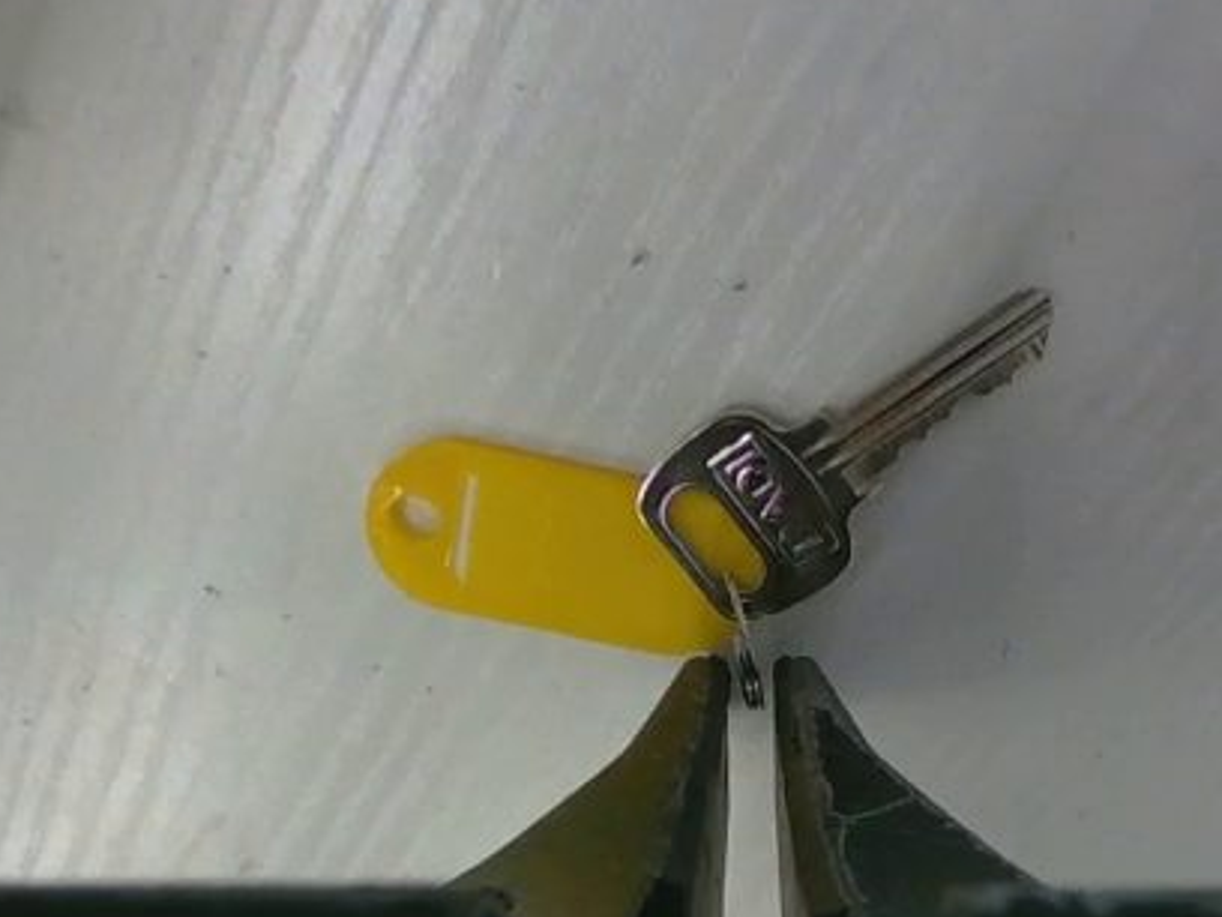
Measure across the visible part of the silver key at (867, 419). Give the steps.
Physical span ≈ 5.1 cm
Opposite edges: (687, 569), (1027, 288)
Span in the image = √((1027 - 687)² + (569 - 288)²) = 441 px
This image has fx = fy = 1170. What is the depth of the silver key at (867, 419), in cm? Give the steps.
Depth = focal length · physical span / span in the image = 1170 · 5.1 / 441 = 13.5 cm
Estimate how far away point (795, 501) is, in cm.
13.9
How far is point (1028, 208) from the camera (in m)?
0.13
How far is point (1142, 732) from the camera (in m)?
0.15
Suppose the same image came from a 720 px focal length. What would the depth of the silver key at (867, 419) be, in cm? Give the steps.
Depth = focal length · physical span / span in the image = 720 · 5.1 / 441 = 8.3 cm
